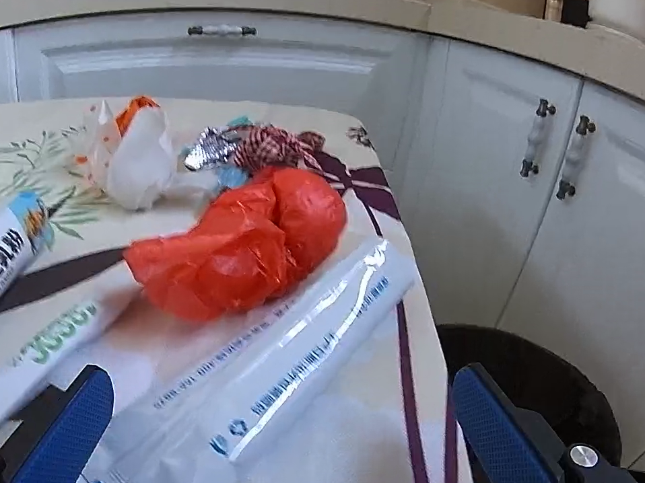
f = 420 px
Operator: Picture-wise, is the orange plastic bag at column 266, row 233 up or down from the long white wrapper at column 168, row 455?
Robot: up
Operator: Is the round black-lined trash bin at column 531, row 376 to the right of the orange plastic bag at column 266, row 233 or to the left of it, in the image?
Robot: right
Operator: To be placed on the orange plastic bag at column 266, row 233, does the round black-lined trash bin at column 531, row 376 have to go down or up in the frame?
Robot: up
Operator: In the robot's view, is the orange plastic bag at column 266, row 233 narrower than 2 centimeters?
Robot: nope
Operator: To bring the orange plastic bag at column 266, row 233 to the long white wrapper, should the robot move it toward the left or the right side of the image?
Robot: left
